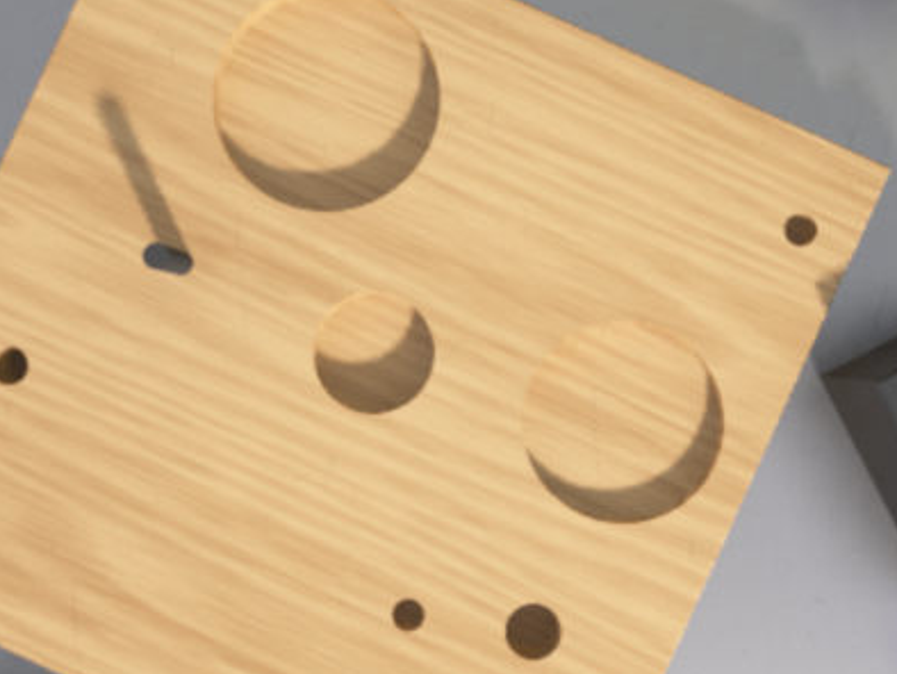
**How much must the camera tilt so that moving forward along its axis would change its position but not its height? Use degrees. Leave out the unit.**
90

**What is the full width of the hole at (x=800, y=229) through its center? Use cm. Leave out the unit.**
0.8

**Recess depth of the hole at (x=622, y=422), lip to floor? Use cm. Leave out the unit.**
0.6

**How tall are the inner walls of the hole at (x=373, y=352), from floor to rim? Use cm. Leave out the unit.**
0.9

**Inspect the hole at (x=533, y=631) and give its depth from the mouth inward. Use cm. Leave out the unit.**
1.3

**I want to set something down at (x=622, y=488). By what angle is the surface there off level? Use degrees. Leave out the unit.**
0

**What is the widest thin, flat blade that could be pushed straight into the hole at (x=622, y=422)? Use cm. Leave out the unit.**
4.6

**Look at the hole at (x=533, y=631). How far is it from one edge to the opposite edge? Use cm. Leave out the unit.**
1.3

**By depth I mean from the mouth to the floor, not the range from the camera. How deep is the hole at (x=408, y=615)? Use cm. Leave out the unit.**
0.8

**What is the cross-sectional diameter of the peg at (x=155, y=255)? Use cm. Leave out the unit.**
0.6

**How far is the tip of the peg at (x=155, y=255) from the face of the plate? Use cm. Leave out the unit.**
2.7

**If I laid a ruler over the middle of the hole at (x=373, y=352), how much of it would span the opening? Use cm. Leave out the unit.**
2.8

